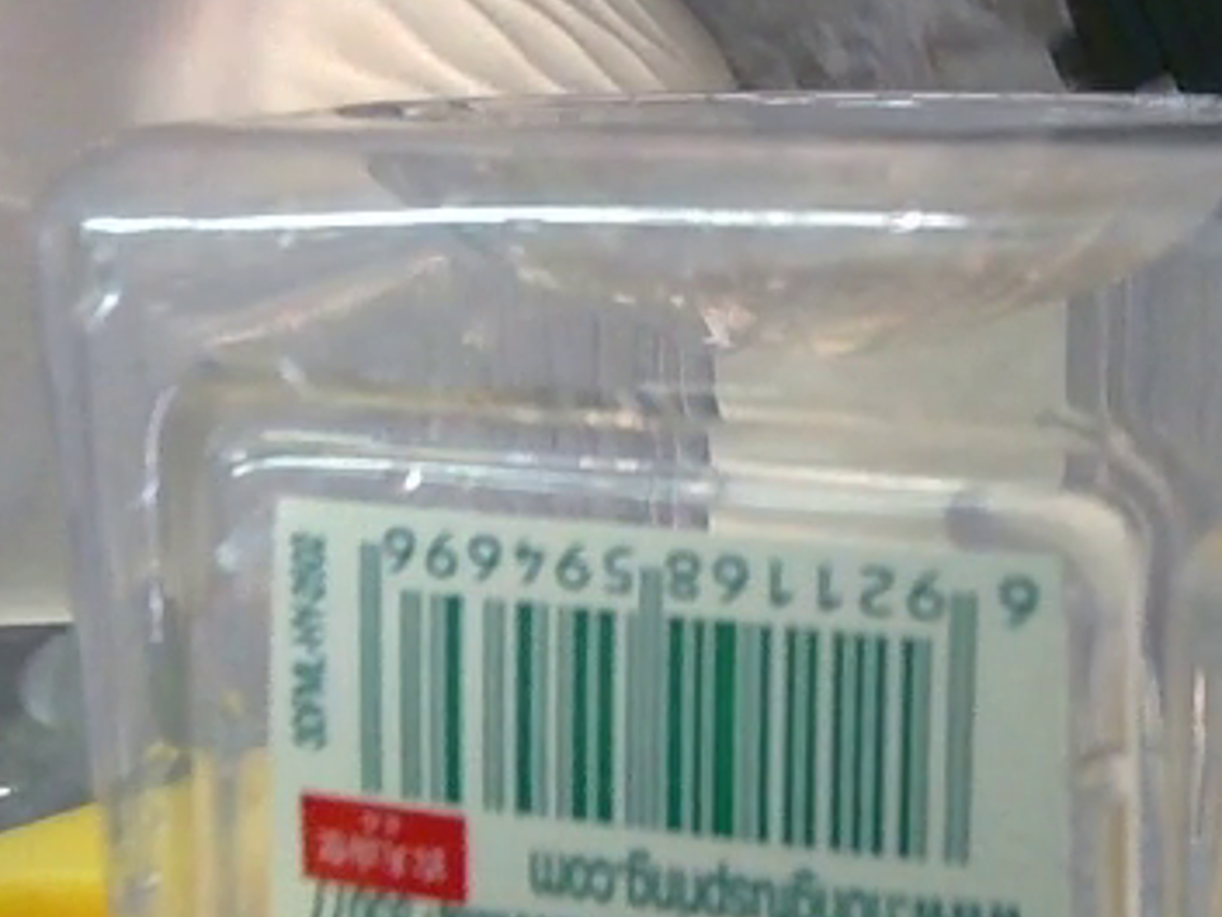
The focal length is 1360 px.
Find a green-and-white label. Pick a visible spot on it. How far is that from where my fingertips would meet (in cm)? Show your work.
Where the fingertips would meet: pixel (766, 789), depth ≈ 9.3 cm
Green-and-white label: pixel (664, 814), depth ≈ 5.3 cm
Forward = object depth - fingertip depth = 5.3 - 9.3 = -4.0 cm
Right of the fingertips ≈ -0.4 cm
Down from the fingertips ≈ -1.4 cm
Straight-line distance = √(forward² + right² + down²) = √((-4.0)² + (-0.4)² + (-1.4)²) = 4.3 cm
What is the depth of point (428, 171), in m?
0.06
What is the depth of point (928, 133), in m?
0.06
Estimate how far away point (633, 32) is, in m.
0.33
